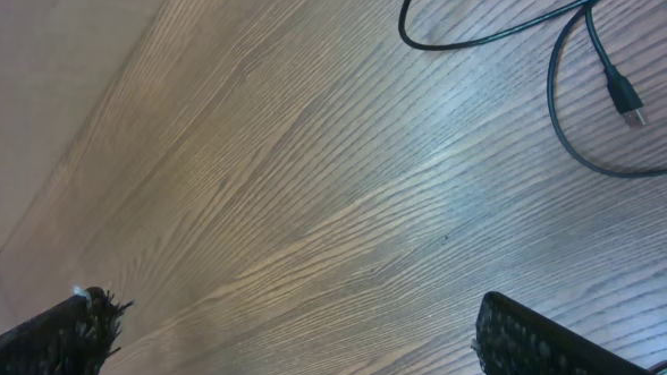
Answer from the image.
Operator: How far left or right should I steer the arm to line up with the small plug located at (627, 102)?
Robot: right 24.6 centimeters
Operator: how far ahead of the gripper tips is the small plug located at (627, 102) along its axis
Robot: 20.3 centimeters
